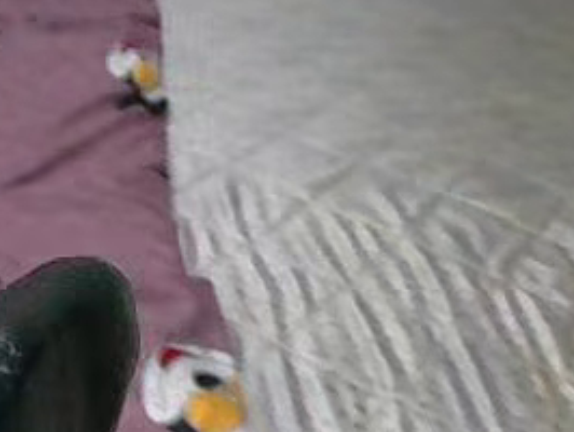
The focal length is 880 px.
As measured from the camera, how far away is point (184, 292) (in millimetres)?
627

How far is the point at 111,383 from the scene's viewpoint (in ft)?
0.329

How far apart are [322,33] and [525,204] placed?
0.410 m

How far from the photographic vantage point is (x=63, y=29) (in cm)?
94.5

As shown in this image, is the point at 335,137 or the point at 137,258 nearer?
the point at 137,258

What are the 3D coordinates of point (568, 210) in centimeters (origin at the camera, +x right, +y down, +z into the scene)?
(27.7, -0.5, 84.8)

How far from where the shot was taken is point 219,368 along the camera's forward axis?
1.932ft

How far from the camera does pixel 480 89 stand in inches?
41.75

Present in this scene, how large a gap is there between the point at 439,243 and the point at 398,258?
0.050m

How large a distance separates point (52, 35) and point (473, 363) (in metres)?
0.558

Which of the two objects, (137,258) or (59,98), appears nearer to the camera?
(137,258)

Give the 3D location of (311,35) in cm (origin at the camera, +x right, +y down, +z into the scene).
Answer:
(3.2, -22.8, 113.1)

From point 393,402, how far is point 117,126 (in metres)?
0.382

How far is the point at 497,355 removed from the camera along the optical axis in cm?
65.4

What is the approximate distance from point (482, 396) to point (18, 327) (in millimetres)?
570

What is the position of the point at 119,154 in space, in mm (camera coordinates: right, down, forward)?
(-145, -52, 782)

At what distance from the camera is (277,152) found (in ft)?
2.852

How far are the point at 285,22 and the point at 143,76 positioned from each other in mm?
315

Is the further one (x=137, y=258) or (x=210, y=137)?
(x=210, y=137)

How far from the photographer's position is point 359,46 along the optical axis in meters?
1.119

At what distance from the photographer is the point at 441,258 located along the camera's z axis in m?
0.753
